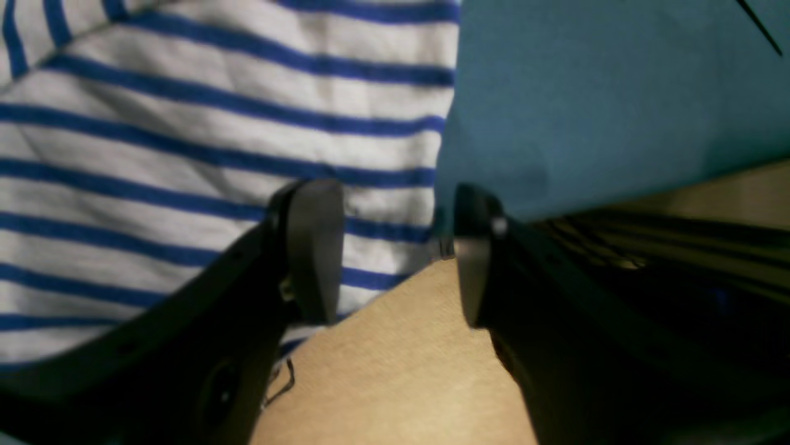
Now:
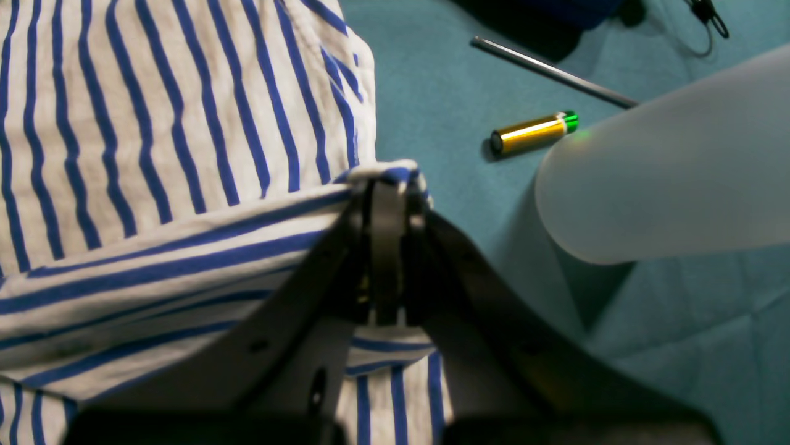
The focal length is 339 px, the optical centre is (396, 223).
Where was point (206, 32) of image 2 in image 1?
out of view
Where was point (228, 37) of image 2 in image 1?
out of view
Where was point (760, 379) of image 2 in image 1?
out of view
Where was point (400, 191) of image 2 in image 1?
moved
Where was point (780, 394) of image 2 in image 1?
out of view
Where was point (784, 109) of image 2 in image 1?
out of view
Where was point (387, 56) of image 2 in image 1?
out of view
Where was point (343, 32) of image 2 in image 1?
out of view
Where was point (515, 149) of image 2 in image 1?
out of view
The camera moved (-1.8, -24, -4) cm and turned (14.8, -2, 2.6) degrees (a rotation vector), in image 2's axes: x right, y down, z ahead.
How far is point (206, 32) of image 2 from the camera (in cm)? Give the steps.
Same point in image 1: out of view, so can't triangulate
Depth ≈ 18.0 cm
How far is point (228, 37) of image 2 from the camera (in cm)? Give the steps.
Same point in image 1: out of view, so can't triangulate
Depth ≈ 18.0 cm
